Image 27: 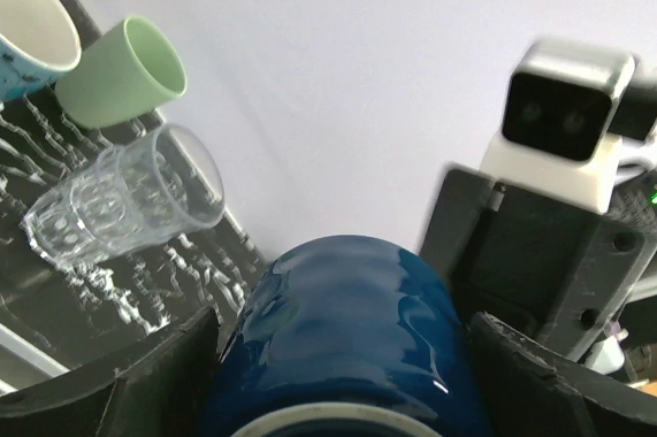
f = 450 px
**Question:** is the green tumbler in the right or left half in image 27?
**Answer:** left

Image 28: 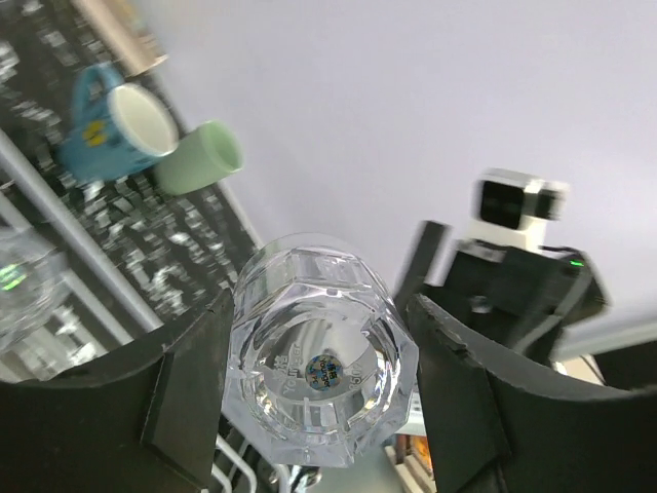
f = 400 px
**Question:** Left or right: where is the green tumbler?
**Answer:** left

